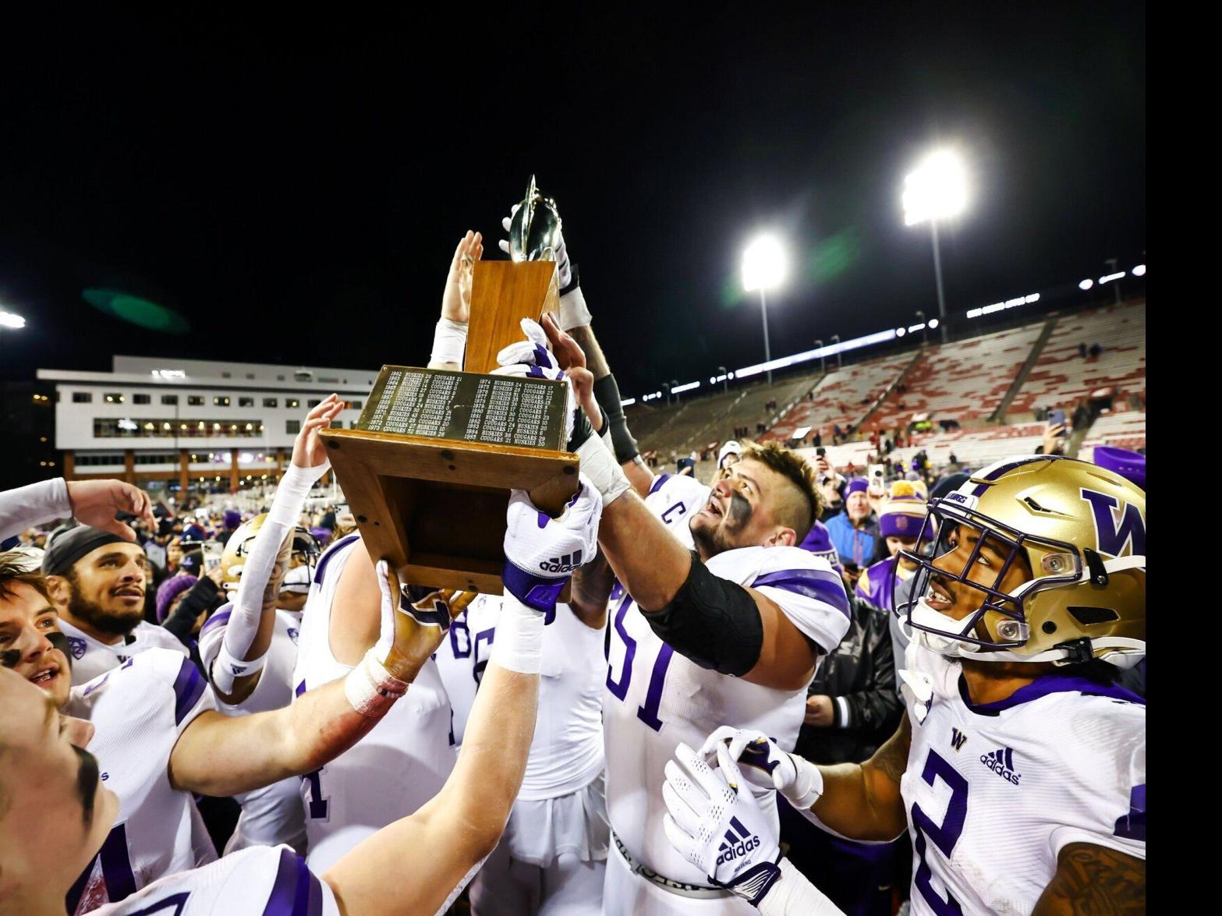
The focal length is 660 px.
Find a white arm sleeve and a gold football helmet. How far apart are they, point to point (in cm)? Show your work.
White arm sleeve: at (262, 568), depth ≈ 96.3 cm
Gold football helmet: at (1058, 558), depth ≈ 75.8 cm
Offset across the image ≈ 102.8 cm
Depth offset = 96.3 - 75.8 = 20.5 cm
Total distance = √(offset across the image² + depth offset²) = √(102.8² + 20.5²) = 104.8 cm
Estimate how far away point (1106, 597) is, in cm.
73.4
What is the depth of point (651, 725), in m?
0.919
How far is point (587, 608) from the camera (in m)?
1.147
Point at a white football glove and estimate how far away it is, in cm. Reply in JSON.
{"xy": [720, 825], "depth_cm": 73.7}
